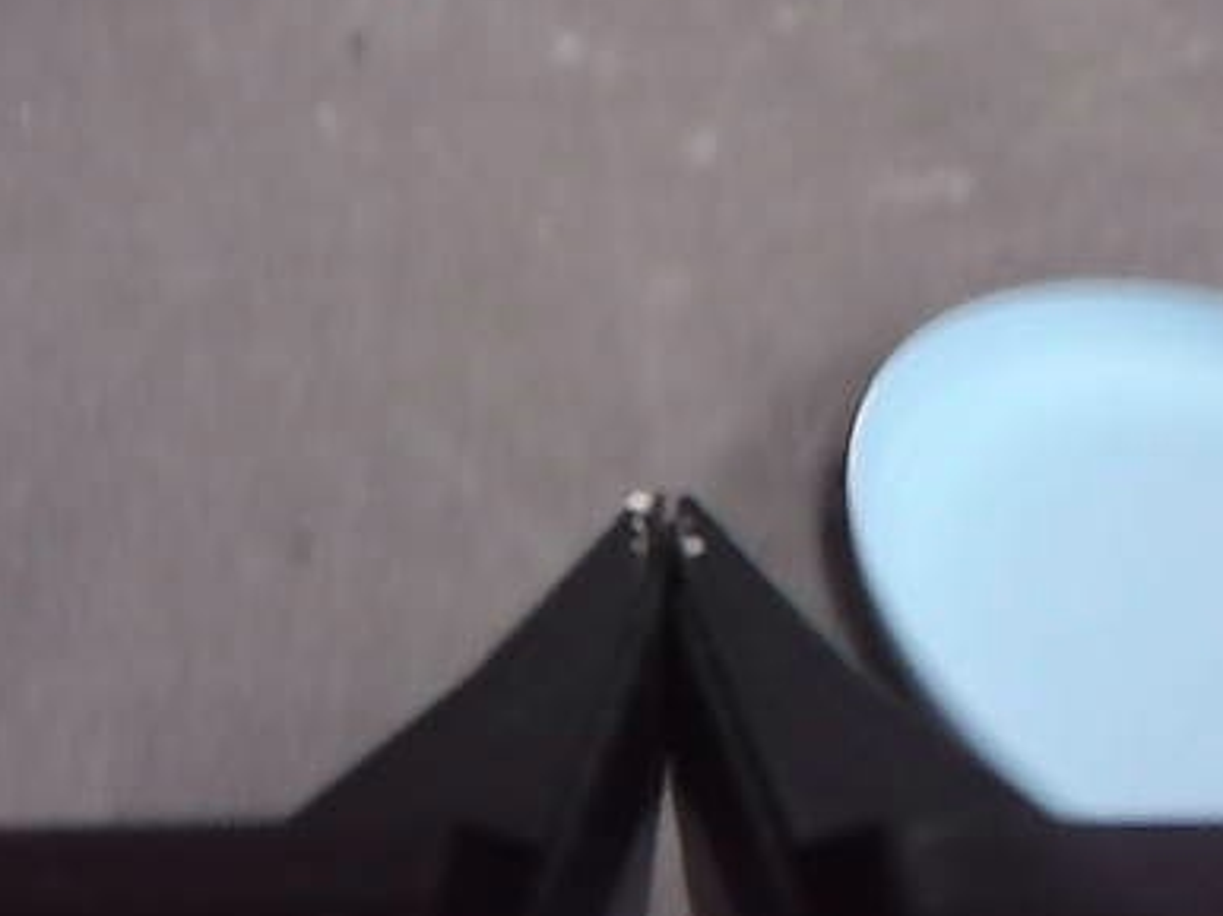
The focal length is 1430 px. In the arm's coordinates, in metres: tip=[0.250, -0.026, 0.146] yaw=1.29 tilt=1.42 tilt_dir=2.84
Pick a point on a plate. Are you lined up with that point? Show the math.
Plate: pixel (1211, 575)
Spot straight below the gripper: below the picture
Error right in the picture ~ 0.145 m
Error up in the picture ~ 0.156 m
Picture right, in the arm's axes = (cos(yaw), sin(yaw)) = (cos(1.29), sin(1.29)) = (0.277, 0.961)
Picture up, in the arm's axes = (-sin(yaw), cos(yaw)) = (-0.961, 0.277)
Move = error right * picture right + error up * picture up = 0.145 * (0.277, 0.961) + 0.156 * (-0.961, 0.277) = (-0.110, 0.183) m
Goal = tip + move = (0.250, -0.026) + (-0.110, 0.183) = (0.140, 0.157) m
Length of the move = sqrt((-0.110)**2 + 0.183**2) = 0.214 m
Lined up (within 0.02 m)? 0.214 >= 0.02, so no
